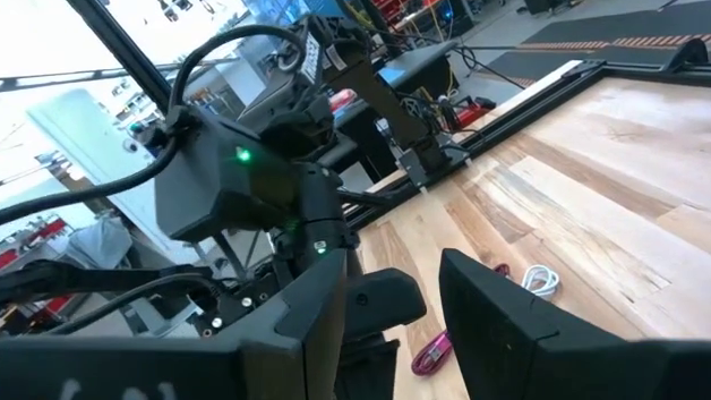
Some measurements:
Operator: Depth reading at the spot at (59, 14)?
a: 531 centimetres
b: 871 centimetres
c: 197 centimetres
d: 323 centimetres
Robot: d
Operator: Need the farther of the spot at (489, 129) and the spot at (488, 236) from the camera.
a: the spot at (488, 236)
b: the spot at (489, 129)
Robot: b
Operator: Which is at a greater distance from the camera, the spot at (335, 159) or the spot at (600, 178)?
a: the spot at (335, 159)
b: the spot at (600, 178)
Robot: a
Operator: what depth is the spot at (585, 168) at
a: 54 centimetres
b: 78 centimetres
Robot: a
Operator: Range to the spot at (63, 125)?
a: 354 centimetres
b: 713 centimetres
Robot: a
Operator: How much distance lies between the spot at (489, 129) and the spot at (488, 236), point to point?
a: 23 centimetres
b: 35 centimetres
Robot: b
